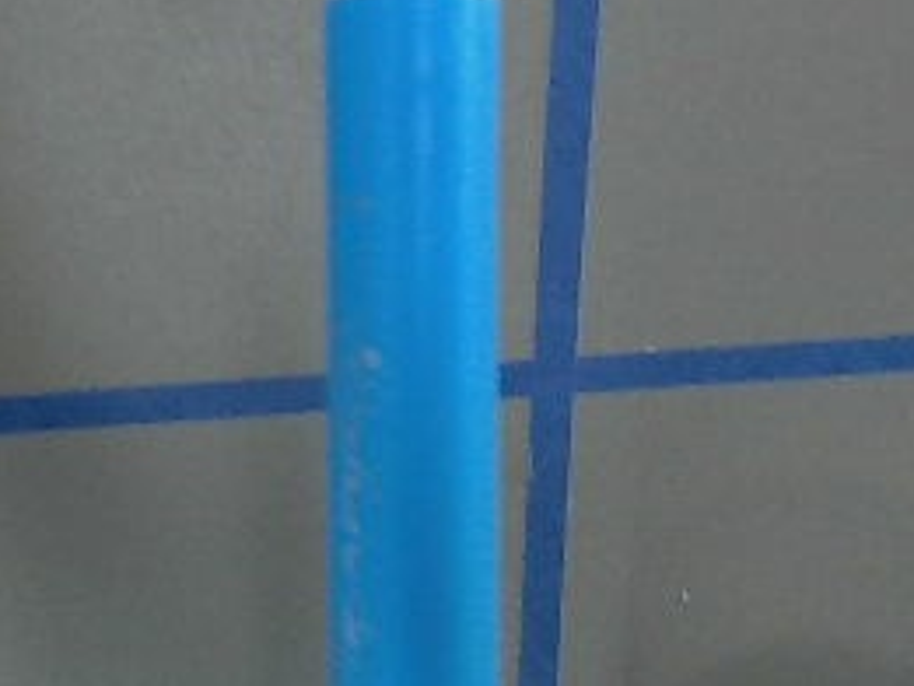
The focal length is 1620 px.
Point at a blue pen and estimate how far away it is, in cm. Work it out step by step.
Location: (414, 19)
Edge pixels: (332, 481), (497, 481)
Size in the image = 497 - 332 = 165 px
True size ≈ 1.3 cm
Depth = focal length × true size / size in the image = 1620 × 1.3 / 165 = 12.8 cm
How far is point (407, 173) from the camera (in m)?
0.126
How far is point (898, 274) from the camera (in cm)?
36.7
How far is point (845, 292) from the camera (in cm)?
36.7
